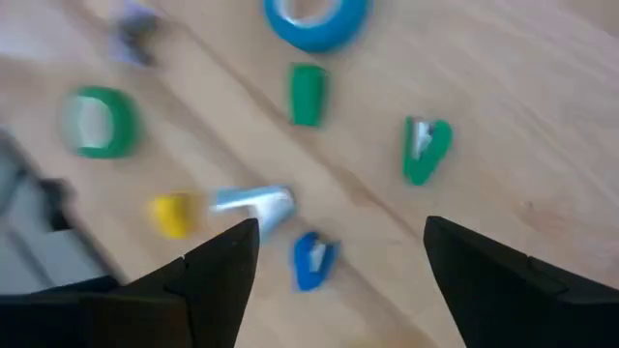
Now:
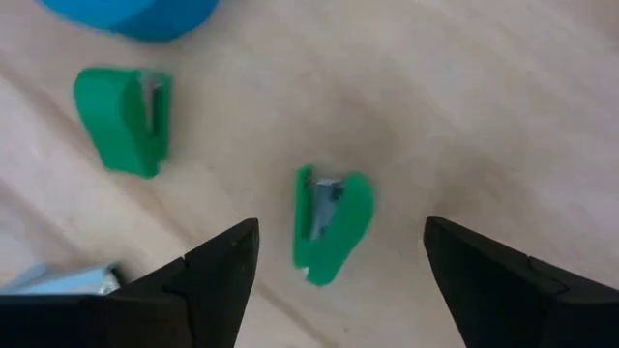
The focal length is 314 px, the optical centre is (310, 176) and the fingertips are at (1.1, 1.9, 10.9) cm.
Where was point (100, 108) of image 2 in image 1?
[301, 87]
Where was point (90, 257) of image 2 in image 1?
[270, 182]
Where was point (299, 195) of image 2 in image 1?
[406, 132]
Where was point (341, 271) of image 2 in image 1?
[432, 175]
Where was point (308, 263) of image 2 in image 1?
[410, 172]
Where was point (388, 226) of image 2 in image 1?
[461, 152]
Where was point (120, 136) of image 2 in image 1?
[308, 103]
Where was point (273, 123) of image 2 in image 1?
[391, 94]
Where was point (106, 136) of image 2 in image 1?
[300, 103]
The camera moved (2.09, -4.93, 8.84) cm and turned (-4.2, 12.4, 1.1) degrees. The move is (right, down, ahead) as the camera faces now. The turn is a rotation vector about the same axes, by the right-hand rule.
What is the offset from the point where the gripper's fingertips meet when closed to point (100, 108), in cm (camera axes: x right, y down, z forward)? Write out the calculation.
Match in image 1: (301, 87)
Lens distortion: small
With the camera's turn undone = (301, 87) rotated by (4.2, -12.4, -1.1) degrees = (228, 59)
Shift in x = 228 - 100 = 128 px
Pixels from centre = 228 - 310 = -82 px
Depth = (focal length * move right - pixels from centre * move ahead) / shift = (314 * 2.09 - (-82) * 8.84) / 128 = (656.26 - (-724.88)) / 128 = 1381.14 / 128 = 10.8 cm
Right of the camera = (x - centre x) * depth / focal length = (100 - 310) * 10.8 / 314 = -7.2 cm
Down from the camera = (y - centre y) * depth / focal length = (108 - 176) * 10.8 / 314 = -2.3 cm
From the fingertips = (right, down, depth) - fingertips = (-7.2, -2.3, 10.8) - (1.1, 1.9, 10.9) = (-8.3, -4.2, -0.1) cm
Between the fingers? no
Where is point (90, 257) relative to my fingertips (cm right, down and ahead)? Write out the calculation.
Match in image 1: (270, 182)
Lens distortion: small
With the camera's turn undone = (270, 182) rotated by (4.2, -12.4, -1.1) degrees = (198, 160)
Shift in x = 198 - 90 = 108 px
Pixels from centre = 198 - 310 = -112 px
Depth = (focal length * move right - pixels from centre * move ahead) / shift = (314 * 2.09 - (-112) * 8.84) / 108 = (656.26 - (-990.08)) / 108 = 1646.34 / 108 = 15.2 cm
Right of the camera ≈ -10.8 cm
Down from the camera ≈ 4.0 cm
From the fingertips = (right, down, depth) - fingertips = (-10.8, 4.0, 15.2) - (1.1, 1.9, 10.9) = (-11.9, 2.1, 4.3) cm
Between the fingers? no
